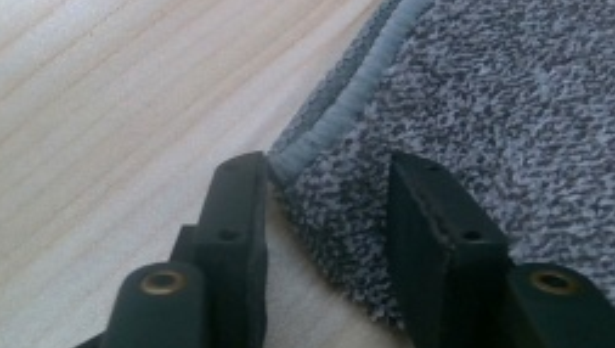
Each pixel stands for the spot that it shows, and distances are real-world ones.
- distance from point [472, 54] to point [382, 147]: 3.3 cm
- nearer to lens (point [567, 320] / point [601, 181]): point [567, 320]
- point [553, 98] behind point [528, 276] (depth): 4.2 cm
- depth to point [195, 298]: 6.5 cm
